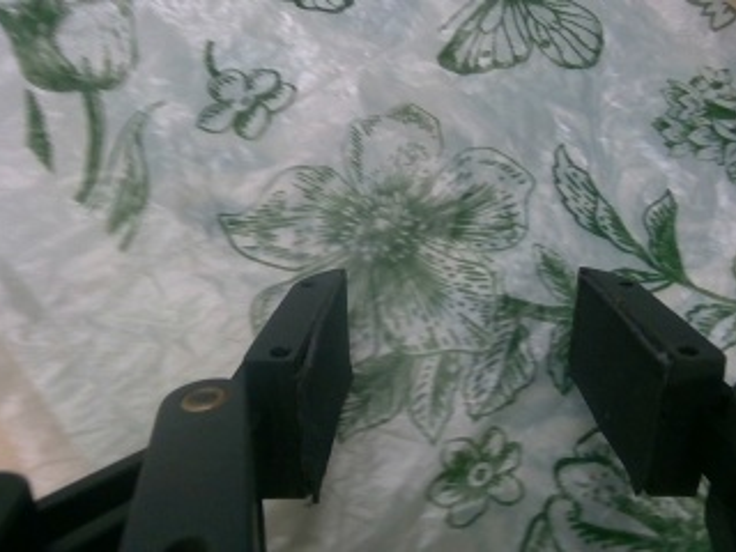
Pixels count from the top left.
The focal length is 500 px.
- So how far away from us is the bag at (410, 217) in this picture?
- 11.1 cm
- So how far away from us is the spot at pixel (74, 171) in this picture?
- 13.9 cm
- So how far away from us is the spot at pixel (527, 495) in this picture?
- 8.4 cm
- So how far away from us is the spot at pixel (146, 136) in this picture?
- 14.3 cm
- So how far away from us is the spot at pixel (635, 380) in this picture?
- 7.3 cm
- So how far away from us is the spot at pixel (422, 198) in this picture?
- 11.4 cm
